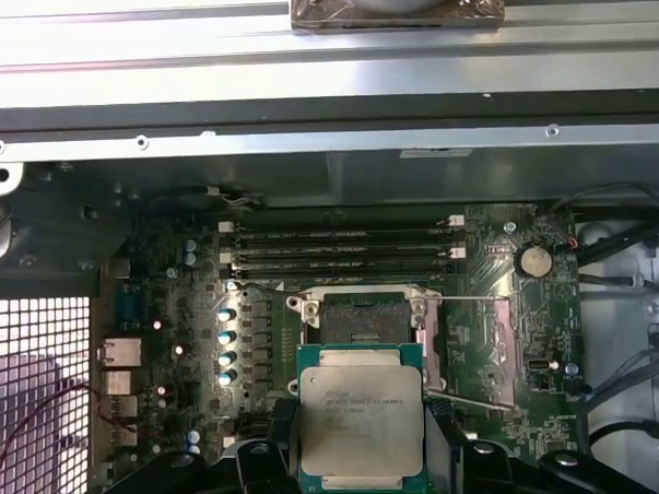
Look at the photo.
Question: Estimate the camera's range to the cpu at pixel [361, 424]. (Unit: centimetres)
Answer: 15.0 cm

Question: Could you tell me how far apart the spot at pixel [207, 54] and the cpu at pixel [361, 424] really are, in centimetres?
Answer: 28.8 cm

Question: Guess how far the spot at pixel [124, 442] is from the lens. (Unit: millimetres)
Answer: 270 mm

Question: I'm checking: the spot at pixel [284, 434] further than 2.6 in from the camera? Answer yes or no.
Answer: yes

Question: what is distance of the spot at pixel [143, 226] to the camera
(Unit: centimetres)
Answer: 29.7 cm

